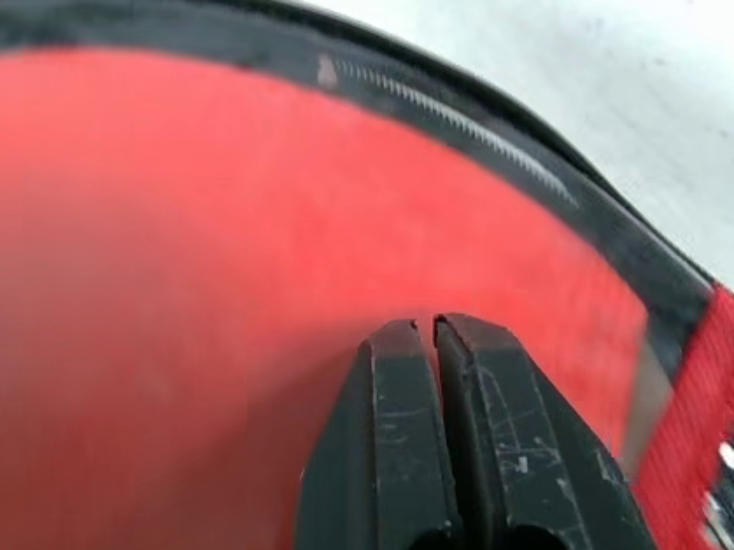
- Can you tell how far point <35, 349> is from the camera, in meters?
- 0.097 m.
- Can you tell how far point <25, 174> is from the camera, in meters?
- 0.107 m.
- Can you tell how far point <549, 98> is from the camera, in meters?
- 0.167 m.
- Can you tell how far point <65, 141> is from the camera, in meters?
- 0.111 m.
